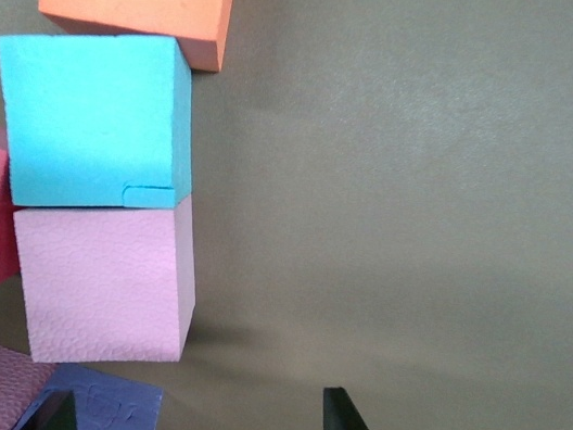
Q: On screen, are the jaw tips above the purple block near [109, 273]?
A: No.
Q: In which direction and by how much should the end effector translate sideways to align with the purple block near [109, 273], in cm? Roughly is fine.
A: 3 cm to the left, roughly.
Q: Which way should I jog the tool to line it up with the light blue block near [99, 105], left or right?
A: Pretty sure it's left.
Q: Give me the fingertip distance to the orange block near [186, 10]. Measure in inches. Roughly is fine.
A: About 6 in straight-line.
